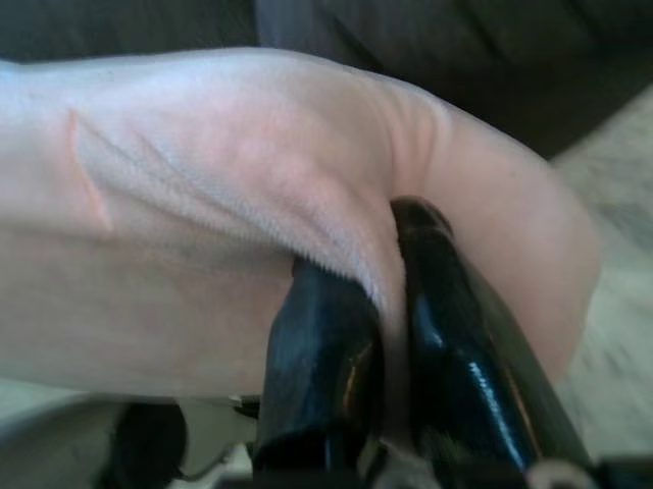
1. Estimate how far from the lens the spot at <179, 299> is.
8.9 centimeters
2. What is the depth value of the spot at <560, 249>?
10.4 centimeters
3. What's the depth to the pillow at <205, 205>?
6.7 centimeters
4. Which object has the greater depth, the spot at <322, 263> or the spot at <51, 39>?
the spot at <51, 39>
5. Tell me the distance between the pillow at <205, 205> and the spot at <560, 249>.
8.7 centimeters
6. In terms of distance from the camera, does the spot at <382, 357> exceed the spot at <23, 219>? Answer yes or no.
no
7. how far away is the spot at <252, 171> from the camera in this shot
6.5 centimeters
8. Estimate the true distance between the spot at <322, 263> and the spot at <23, 219>.
6.4 centimeters
